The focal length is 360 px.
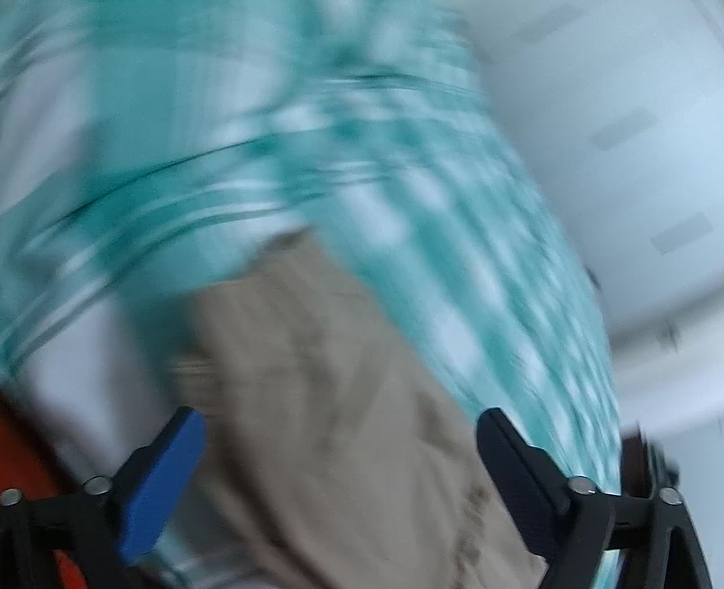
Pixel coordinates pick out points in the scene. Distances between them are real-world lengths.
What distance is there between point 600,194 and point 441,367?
7.282 ft

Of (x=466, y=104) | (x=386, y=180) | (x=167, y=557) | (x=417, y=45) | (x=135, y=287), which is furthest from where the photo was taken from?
(x=466, y=104)

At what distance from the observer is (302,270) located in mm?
213

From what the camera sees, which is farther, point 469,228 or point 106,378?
point 469,228

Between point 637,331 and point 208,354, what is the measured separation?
2985mm

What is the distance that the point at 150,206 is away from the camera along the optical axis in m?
0.176

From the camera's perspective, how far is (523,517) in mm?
70

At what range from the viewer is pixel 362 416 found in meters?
0.189

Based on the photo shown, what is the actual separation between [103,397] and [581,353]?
111.8 cm

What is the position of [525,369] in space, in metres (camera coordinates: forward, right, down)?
(0.518, 0.264, 0.117)

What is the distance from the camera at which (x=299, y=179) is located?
0.957ft

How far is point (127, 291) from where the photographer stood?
15.3 centimetres

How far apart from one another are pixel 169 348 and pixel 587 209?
8.044ft

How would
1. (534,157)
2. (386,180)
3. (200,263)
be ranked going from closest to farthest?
(200,263)
(386,180)
(534,157)

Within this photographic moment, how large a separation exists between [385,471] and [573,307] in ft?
3.580

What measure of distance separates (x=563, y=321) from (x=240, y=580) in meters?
0.932

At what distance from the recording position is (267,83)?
0.825ft

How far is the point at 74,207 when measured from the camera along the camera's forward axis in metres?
0.139

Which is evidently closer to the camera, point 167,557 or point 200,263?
point 167,557

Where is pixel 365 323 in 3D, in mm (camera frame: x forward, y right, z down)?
(228, 2, 19)

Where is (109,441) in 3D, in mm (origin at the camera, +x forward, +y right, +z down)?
(120, -114, 66)

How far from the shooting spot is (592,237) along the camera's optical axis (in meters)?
1.993

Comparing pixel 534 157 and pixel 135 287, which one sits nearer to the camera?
pixel 135 287
